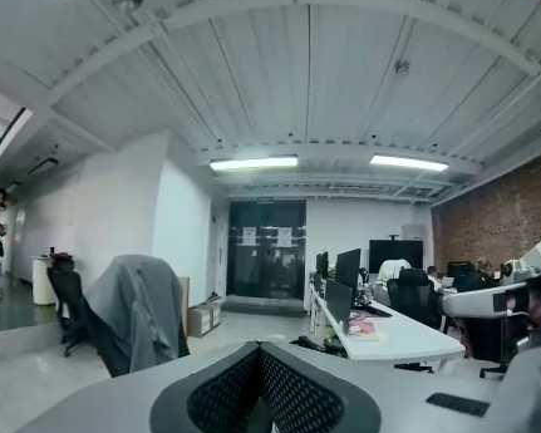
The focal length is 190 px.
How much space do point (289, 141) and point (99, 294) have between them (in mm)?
2849

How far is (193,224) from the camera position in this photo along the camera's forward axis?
2942 millimetres

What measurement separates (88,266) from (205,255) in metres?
1.931

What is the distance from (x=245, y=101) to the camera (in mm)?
2047

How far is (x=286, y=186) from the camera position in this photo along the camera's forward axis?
436.2cm

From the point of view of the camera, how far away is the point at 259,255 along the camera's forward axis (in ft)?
14.460

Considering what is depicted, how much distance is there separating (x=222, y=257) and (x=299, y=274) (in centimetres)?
185.3

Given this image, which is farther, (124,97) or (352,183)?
(352,183)

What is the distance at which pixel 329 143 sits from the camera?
9.250 feet

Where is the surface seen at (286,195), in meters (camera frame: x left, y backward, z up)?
(-0.361, -4.229, 0.476)

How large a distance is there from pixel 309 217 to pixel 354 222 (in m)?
1.058

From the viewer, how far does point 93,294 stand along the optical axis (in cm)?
44.8

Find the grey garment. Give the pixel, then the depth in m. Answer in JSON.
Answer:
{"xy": [144, 306], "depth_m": 0.591}

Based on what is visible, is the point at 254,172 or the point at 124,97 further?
the point at 254,172

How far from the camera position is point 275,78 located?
5.760 feet

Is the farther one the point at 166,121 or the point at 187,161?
the point at 187,161

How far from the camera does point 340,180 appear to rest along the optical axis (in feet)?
11.403

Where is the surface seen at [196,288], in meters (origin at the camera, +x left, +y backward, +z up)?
(1.234, -2.854, -1.173)
